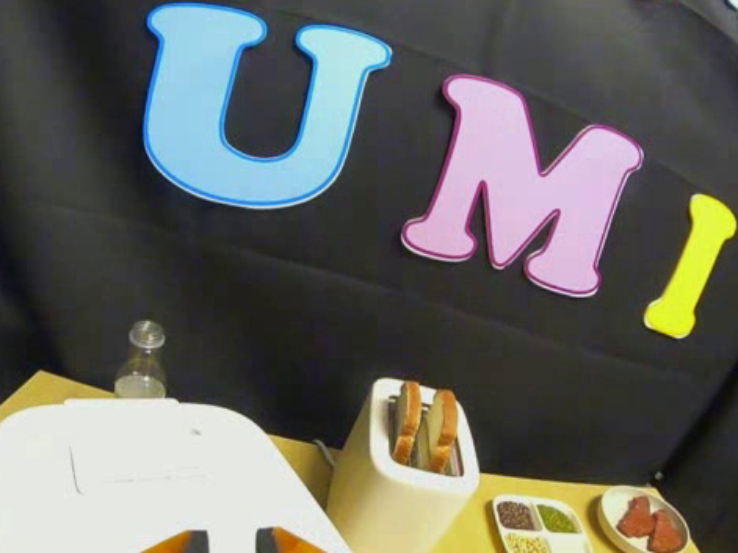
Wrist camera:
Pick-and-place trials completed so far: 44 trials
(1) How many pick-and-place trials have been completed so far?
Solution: So far, 44 trials have been completed.
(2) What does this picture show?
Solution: It shows a table with a white toaster holding two slices of bread, a clear bottle, dishes of food and a large white object, in front of a black cloth with colourful letters on it.
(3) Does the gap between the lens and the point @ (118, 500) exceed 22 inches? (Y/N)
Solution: N
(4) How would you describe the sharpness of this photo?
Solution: Slightly soft, but clear enough
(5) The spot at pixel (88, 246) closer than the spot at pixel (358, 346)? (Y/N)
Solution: Y
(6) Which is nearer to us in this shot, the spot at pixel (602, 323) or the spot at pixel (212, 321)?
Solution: spot at pixel (212, 321)
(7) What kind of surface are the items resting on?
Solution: They are resting on a light wood-coloured tabletop.
